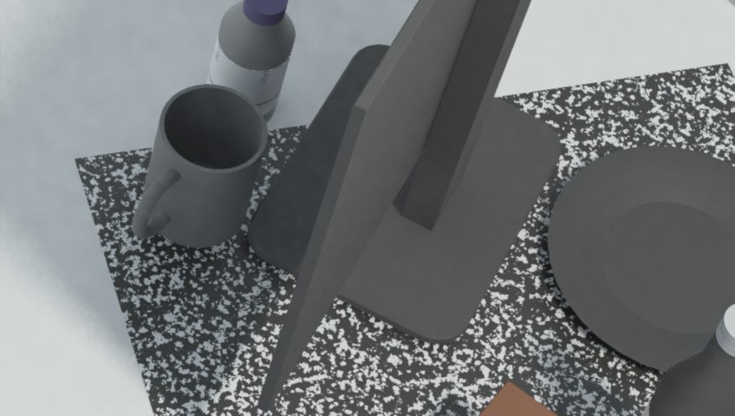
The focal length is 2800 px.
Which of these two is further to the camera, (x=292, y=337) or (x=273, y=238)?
(x=273, y=238)

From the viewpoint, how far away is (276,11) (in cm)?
193.0

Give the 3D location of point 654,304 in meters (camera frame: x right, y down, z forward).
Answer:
(0.205, 0.069, 1.996)

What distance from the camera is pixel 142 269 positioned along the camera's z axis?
6.341 ft

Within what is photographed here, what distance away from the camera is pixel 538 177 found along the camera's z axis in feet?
6.670

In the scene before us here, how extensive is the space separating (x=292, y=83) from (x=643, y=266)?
0.289 m

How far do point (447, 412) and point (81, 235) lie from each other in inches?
11.09

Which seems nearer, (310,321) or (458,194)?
(310,321)

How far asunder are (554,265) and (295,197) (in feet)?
0.622

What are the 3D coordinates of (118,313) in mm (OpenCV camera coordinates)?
(-170, 72, 1910)

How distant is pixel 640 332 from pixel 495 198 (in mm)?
145

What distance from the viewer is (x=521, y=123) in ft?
6.752

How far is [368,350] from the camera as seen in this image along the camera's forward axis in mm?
1932

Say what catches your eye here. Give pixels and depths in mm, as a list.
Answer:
- monitor (437, 202): 1960 mm
- mug (195, 191): 1897 mm

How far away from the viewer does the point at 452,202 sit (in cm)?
200.5

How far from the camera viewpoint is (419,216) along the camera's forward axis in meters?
1.980

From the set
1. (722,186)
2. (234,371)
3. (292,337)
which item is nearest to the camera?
(292,337)

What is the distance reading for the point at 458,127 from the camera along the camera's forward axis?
1891 millimetres
